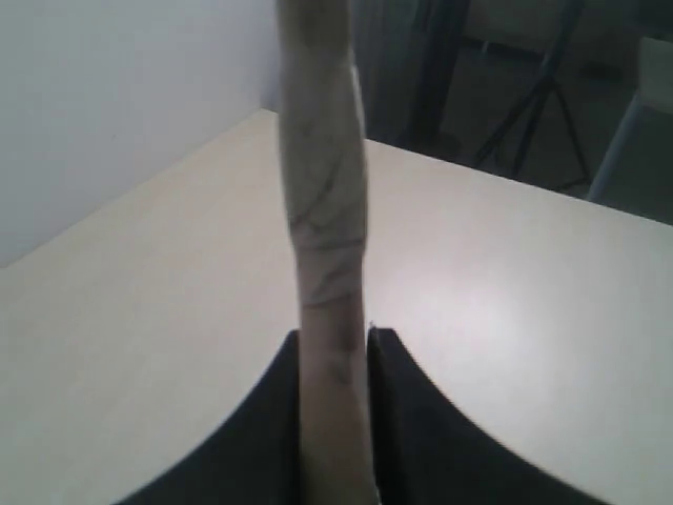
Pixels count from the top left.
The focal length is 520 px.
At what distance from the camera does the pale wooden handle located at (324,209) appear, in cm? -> 8.4 cm
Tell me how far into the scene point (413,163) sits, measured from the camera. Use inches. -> 31.1 in
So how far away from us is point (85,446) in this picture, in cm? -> 37.4 cm
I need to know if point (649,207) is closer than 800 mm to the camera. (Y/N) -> N
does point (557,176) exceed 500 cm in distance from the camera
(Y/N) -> N
